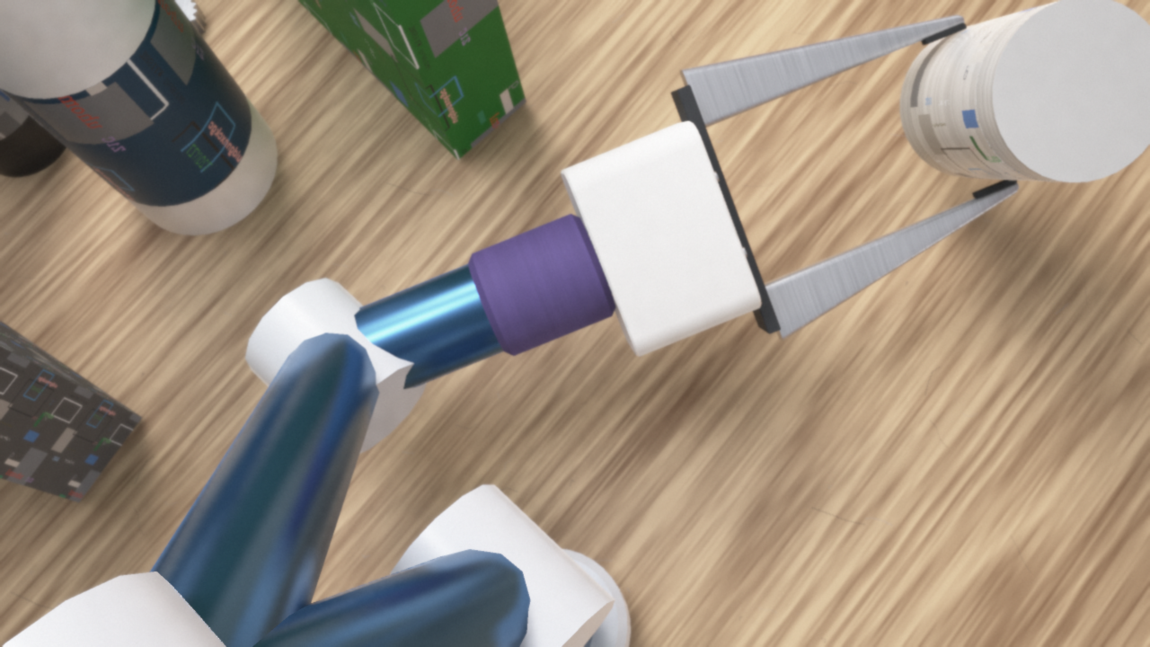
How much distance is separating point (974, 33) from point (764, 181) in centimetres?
17.1

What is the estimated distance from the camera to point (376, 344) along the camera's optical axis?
1.525 ft

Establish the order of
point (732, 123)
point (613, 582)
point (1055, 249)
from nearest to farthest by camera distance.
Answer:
point (613, 582), point (1055, 249), point (732, 123)

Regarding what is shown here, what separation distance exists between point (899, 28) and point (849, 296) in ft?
0.384

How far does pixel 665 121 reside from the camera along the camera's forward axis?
2.062 feet

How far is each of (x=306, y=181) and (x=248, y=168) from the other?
3.8 centimetres

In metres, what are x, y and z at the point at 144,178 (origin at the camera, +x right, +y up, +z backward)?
(-0.220, 0.074, -0.567)

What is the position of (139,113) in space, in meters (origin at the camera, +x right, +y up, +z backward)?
(-0.204, 0.098, -0.520)

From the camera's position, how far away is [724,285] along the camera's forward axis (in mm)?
465

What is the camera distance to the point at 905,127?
50.9cm

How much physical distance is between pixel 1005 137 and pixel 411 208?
33.1cm

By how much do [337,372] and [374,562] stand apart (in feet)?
0.594

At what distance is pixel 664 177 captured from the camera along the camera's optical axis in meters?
0.456

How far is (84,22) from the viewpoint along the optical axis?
1.512 ft

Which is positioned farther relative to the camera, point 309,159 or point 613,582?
point 309,159

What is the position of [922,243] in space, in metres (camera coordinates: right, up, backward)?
(0.153, 0.035, -0.490)

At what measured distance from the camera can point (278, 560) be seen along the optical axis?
278mm

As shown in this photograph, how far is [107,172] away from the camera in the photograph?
56.3 cm

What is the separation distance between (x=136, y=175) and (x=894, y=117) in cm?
40.5

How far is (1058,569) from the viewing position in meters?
0.532

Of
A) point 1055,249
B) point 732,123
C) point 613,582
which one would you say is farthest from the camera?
point 732,123
